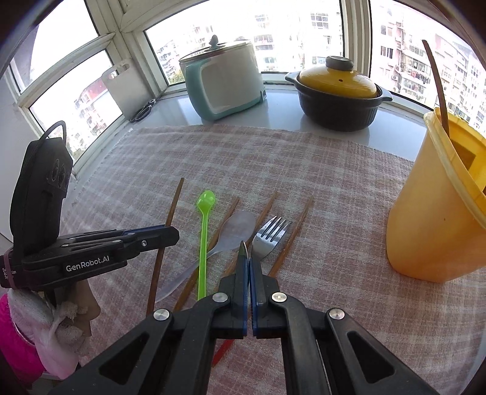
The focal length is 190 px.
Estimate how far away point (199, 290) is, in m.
0.179
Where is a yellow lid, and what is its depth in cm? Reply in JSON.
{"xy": [335, 83], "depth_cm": 21.0}
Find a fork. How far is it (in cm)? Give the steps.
Pixel: (269, 235)
Edges: (258, 230), (277, 244)
Size in the image = √((277 - 258)² + (244 - 230)²) = 24 px
True size ≈ 2.5 cm
Distance from the camera = focal length · true size / size in the image = 190 · 2.5 / 24 = 19.8 cm
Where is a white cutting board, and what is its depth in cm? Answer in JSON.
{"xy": [121, 88], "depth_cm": 45.1}
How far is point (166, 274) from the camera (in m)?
0.204
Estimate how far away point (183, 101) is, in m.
0.500
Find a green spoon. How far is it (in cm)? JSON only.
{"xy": [205, 213], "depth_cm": 23.3}
